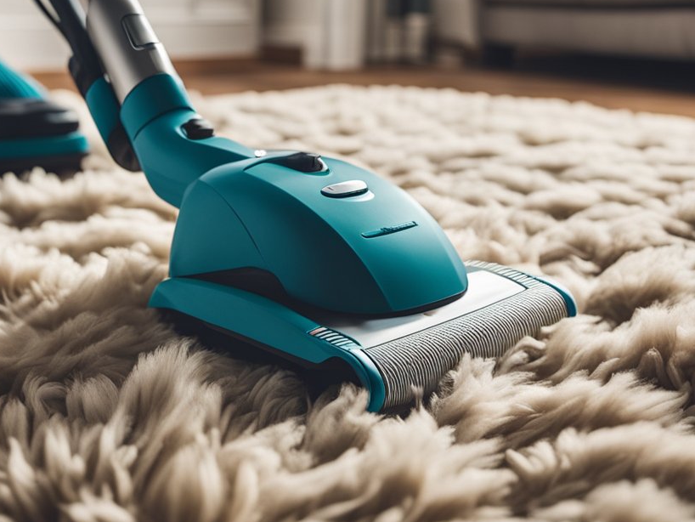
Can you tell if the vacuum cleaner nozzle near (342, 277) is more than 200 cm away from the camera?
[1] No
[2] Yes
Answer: [1]
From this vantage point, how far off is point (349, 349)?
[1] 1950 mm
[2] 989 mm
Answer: [2]
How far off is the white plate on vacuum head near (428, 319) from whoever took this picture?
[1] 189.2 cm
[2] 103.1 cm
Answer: [2]
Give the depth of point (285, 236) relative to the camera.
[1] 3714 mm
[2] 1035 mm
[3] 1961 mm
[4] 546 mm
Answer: [2]
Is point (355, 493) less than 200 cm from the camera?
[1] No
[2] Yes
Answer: [2]
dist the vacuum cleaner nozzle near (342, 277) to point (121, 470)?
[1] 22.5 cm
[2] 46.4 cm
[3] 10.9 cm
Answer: [1]
